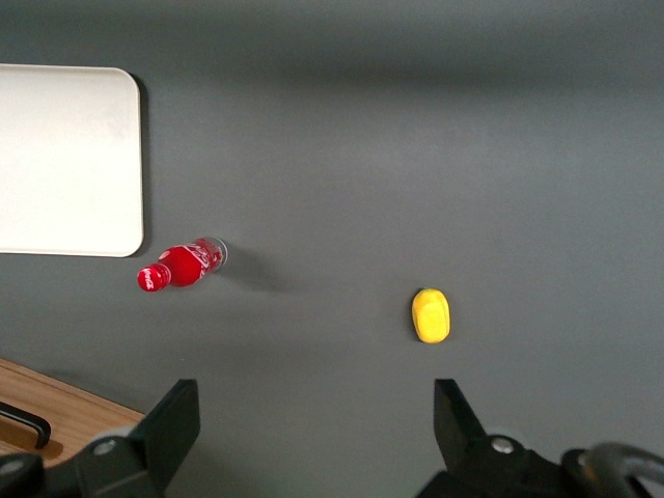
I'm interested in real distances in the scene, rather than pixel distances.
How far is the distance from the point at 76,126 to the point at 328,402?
554 mm

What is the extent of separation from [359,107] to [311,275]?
252 mm

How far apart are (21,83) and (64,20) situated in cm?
10.9

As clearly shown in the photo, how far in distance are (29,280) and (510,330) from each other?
73.6 cm

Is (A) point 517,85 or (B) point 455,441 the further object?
(A) point 517,85

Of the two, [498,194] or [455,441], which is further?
[498,194]

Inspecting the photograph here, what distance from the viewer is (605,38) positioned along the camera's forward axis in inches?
21.64

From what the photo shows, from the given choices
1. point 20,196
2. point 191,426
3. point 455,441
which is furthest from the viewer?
point 20,196

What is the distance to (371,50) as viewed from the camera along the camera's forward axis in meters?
0.554

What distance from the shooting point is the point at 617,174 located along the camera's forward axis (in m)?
0.573

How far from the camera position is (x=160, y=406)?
121 mm

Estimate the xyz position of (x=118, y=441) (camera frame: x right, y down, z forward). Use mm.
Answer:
(-55, 49, 100)

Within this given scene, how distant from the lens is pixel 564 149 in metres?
0.569

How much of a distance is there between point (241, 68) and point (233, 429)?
544mm

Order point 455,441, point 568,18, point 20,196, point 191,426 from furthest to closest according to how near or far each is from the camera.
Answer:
point 20,196, point 568,18, point 191,426, point 455,441

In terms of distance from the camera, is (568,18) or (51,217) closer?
(568,18)

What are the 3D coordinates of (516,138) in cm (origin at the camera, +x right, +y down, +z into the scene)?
(25.6, -15.9, 56.8)

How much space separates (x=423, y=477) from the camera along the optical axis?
63.7 centimetres

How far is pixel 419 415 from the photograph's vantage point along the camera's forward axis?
623 mm

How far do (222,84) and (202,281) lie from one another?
0.287 metres

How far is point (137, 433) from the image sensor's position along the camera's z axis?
0.108 metres

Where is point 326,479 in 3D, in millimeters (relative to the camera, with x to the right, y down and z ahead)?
(-17, 371, 639)

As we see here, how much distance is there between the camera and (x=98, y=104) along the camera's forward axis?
1.859 feet
